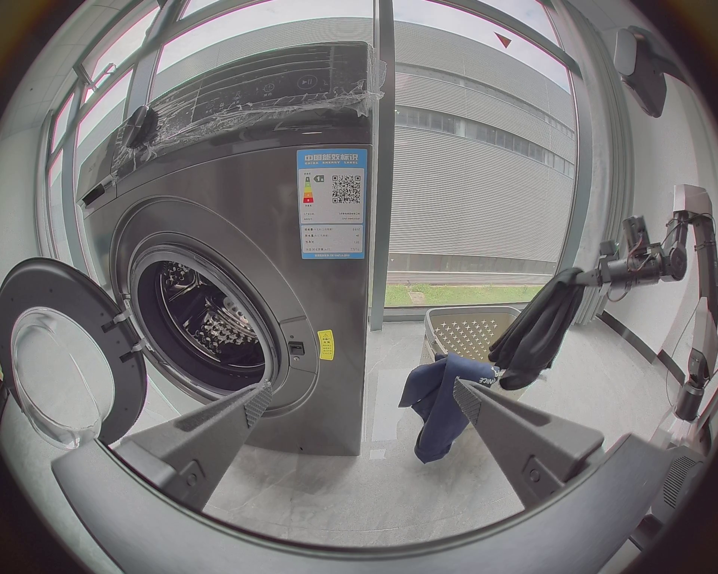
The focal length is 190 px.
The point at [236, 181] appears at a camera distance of 0.165 m.
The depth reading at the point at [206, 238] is 0.198 m.
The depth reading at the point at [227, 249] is 0.204 m.
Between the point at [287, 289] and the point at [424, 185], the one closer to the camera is the point at [287, 289].
